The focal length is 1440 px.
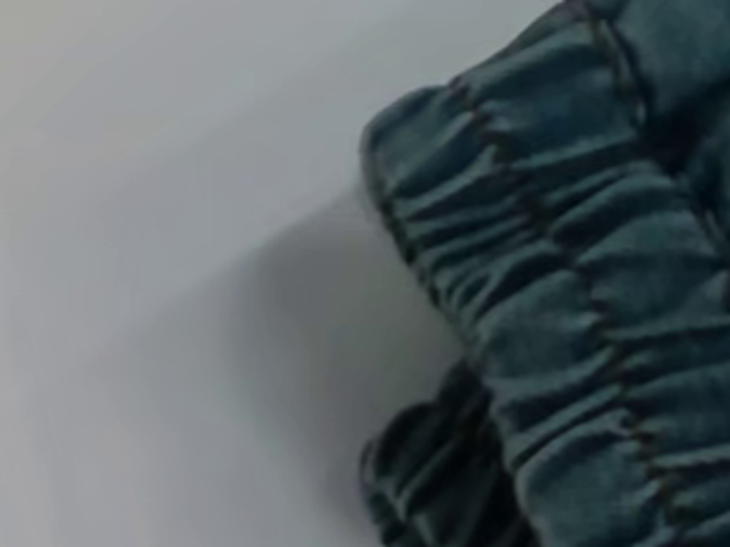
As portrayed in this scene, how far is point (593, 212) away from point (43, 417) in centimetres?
10.7

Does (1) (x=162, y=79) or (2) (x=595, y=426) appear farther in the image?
(1) (x=162, y=79)

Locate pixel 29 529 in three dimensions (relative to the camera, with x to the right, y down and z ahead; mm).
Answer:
(-58, 45, 253)

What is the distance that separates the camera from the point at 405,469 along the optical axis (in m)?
0.23

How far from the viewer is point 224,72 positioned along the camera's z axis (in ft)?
0.92

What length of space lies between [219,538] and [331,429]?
0.03 m

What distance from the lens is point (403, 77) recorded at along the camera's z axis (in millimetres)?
273

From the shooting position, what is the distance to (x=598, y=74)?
0.22 metres

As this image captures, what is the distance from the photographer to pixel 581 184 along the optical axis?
219 millimetres

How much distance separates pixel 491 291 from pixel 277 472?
0.06 m

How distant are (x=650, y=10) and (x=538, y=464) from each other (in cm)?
7.3

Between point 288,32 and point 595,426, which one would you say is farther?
point 288,32

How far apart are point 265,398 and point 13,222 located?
2.48 inches

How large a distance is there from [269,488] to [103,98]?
0.09m

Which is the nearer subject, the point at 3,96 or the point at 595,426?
the point at 595,426

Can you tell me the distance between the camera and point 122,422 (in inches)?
10.14

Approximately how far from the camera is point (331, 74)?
0.28 m

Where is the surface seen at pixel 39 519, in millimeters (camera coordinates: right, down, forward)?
(-57, 43, 254)

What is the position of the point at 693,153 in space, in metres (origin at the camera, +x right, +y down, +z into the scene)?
(0.050, -0.018, 0.221)

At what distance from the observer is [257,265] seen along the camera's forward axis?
264 millimetres

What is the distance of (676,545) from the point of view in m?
0.20
